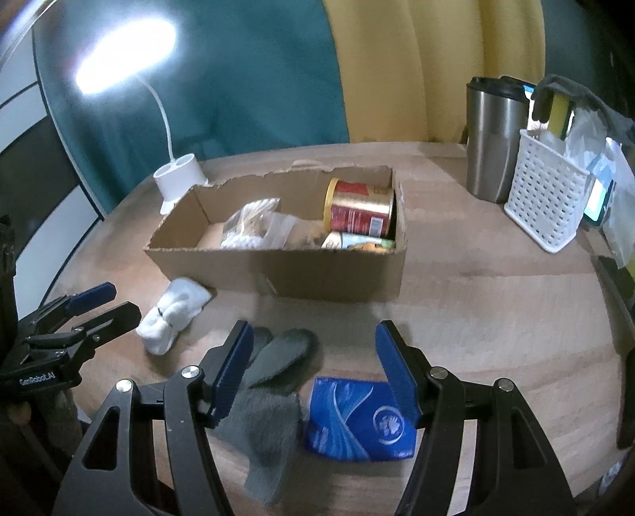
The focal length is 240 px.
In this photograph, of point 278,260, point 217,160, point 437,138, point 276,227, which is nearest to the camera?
point 278,260

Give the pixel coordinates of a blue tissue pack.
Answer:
(361, 425)

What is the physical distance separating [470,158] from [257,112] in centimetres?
40.6

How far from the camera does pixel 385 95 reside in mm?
358

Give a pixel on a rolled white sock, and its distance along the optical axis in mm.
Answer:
(171, 313), 202 mm

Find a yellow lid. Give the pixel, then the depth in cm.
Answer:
(329, 204), 21.6 cm

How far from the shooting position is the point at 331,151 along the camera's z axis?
44.7 centimetres

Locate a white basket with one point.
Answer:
(547, 198)

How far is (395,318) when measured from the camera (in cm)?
19.1

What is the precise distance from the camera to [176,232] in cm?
26.5

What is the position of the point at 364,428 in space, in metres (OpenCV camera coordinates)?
(0.031, 0.105, 0.124)

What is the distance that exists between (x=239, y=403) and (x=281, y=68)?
1.632 feet

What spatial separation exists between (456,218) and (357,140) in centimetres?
29.2

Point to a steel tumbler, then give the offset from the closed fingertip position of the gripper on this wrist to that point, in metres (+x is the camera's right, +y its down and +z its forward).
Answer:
(494, 139), offset (0.212, -0.180, 0.075)

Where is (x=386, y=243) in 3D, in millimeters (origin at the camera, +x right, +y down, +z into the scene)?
(63, -15, 211)

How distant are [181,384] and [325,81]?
0.48 metres

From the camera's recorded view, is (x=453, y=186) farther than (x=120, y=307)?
Yes

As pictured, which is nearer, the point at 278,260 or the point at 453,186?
the point at 278,260

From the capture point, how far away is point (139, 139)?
48.5 cm

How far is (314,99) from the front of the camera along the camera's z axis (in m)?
0.40

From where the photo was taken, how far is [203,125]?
46.2 centimetres

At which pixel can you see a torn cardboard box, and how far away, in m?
[326, 273], 0.182 m

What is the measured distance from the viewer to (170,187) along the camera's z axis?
379 mm
